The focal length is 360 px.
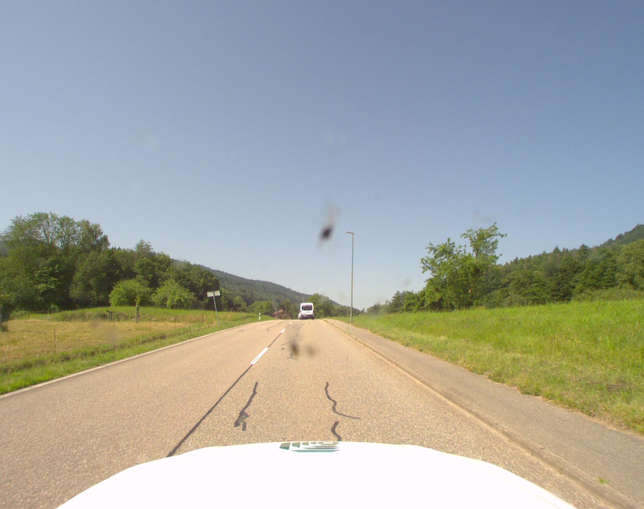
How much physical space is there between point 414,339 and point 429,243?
52.5ft

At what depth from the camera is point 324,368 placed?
28.4 ft

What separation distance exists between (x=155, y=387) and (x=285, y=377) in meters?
2.58

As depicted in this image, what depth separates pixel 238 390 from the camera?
20.8ft

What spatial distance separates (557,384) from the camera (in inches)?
225

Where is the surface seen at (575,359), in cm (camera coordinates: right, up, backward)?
(455, -187, -660)

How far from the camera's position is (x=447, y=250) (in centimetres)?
2810

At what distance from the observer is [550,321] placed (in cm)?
986

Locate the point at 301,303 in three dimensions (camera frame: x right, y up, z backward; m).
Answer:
(-3.15, -7.12, -52.55)

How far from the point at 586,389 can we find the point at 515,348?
3304 millimetres

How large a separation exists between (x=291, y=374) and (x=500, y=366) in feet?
14.2

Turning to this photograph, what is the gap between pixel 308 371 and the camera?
827cm

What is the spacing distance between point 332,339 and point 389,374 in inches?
342

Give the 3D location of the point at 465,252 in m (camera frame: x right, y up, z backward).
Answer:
(10.03, 0.01, -26.55)

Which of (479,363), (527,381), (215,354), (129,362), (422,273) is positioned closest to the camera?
(527,381)

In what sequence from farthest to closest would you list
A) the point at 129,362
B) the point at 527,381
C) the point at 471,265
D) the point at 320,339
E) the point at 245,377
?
the point at 471,265
the point at 320,339
the point at 129,362
the point at 245,377
the point at 527,381

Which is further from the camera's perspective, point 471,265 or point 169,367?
point 471,265

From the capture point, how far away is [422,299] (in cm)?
5396

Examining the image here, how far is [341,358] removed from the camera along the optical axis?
10.4 metres

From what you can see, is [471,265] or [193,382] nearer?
[193,382]

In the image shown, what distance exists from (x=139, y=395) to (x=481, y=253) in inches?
1007

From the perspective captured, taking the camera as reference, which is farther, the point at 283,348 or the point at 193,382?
the point at 283,348

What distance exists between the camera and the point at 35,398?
5.64m
